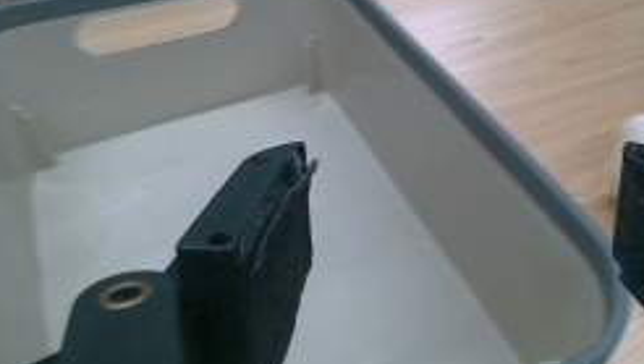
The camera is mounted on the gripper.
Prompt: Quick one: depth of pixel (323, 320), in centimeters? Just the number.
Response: 25.9

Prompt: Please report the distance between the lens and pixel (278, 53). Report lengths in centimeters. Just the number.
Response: 34.8

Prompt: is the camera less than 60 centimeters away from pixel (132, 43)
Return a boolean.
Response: true

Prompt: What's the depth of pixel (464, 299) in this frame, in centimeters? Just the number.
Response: 25.9

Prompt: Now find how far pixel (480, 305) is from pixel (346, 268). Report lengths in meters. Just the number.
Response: 0.065

